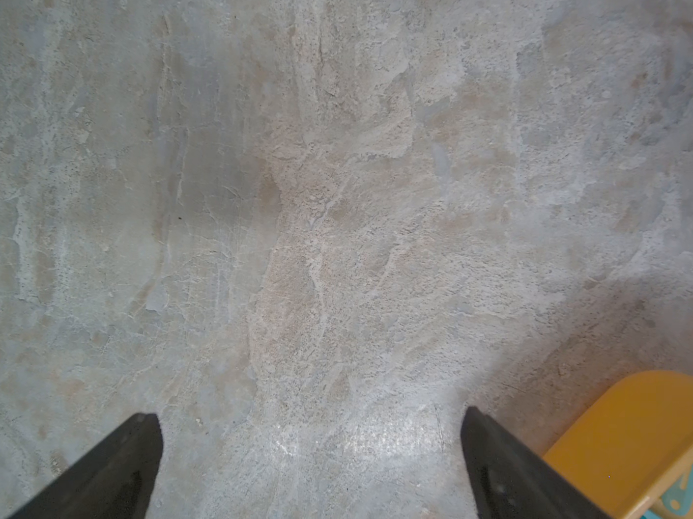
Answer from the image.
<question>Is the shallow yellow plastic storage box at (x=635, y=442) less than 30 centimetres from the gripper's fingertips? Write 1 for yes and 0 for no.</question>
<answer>1</answer>
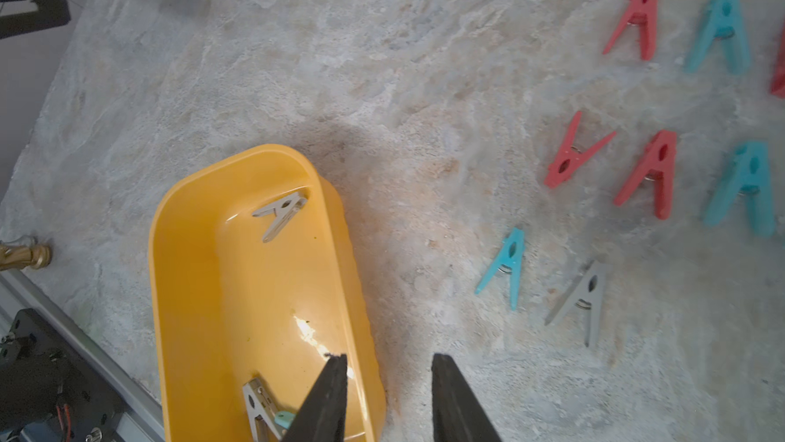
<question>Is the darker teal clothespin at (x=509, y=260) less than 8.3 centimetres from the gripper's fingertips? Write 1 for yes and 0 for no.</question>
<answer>0</answer>
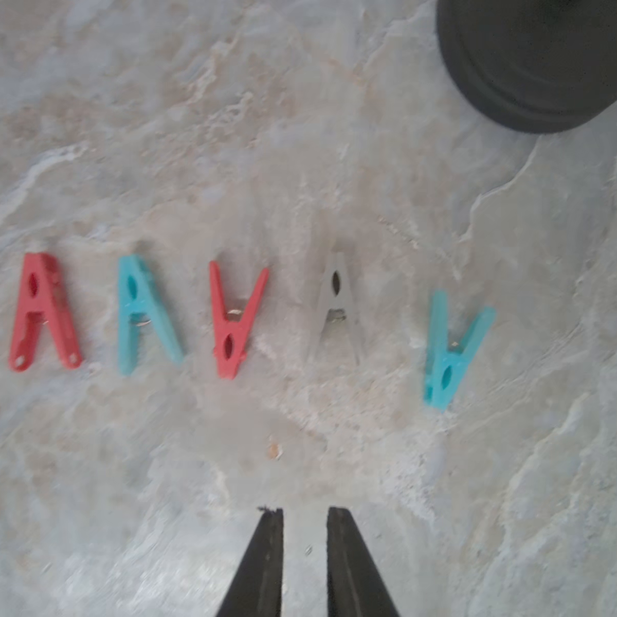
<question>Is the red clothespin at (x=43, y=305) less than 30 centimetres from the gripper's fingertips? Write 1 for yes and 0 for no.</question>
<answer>1</answer>
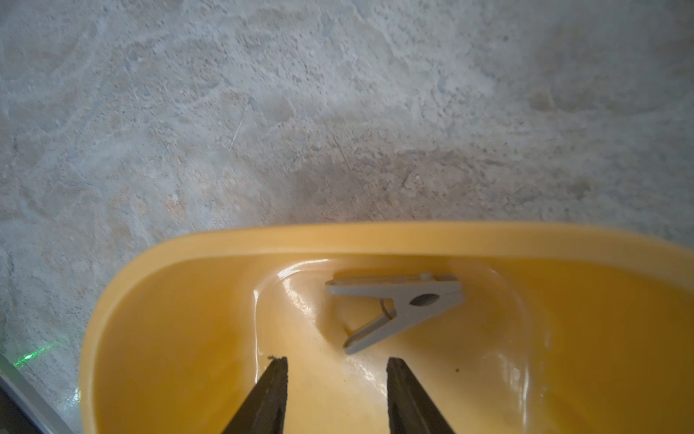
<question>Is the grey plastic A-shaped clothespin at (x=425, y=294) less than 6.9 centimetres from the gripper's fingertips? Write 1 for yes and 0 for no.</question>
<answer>1</answer>
